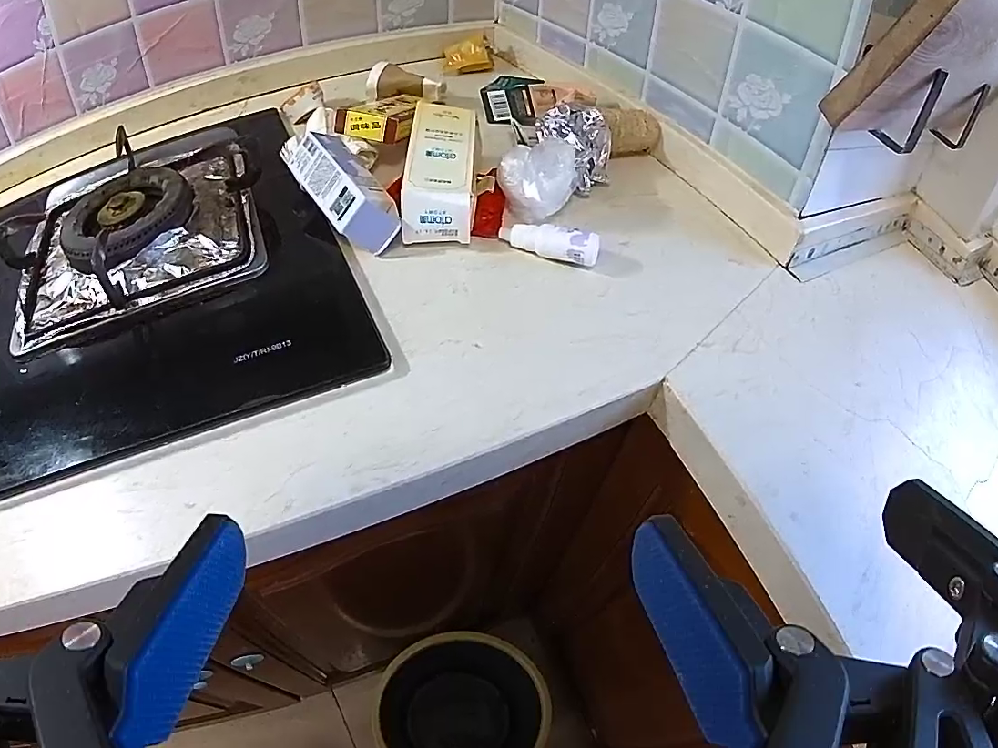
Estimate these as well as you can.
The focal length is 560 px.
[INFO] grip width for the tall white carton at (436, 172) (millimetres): 51
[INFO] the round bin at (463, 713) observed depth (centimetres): 78
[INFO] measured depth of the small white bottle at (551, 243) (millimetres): 376
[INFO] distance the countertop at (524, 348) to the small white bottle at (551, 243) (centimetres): 9
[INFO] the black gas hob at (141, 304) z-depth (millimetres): 350
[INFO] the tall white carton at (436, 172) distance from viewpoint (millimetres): 385
